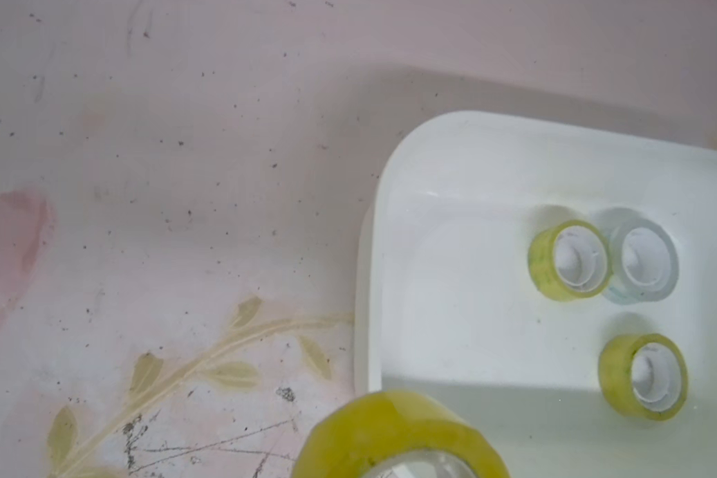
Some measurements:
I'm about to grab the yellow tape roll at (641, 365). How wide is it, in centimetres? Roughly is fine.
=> 5 cm
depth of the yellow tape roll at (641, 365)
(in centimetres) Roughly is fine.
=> 28 cm
